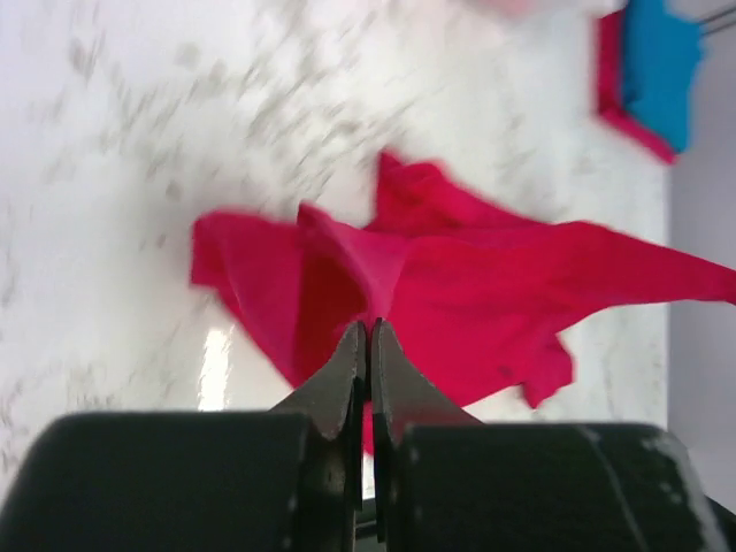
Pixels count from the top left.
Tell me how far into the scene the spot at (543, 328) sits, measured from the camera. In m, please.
I'd say 0.453 m.
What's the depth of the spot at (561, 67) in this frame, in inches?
It's roughly 22.7 in from the lens.
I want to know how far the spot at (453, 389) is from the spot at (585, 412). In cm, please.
approx 26.9 cm
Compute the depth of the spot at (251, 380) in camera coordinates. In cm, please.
That's 31.2 cm.
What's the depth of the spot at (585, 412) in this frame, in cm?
Roughly 56.4 cm from the viewpoint.
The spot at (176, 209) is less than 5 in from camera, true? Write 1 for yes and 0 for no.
0
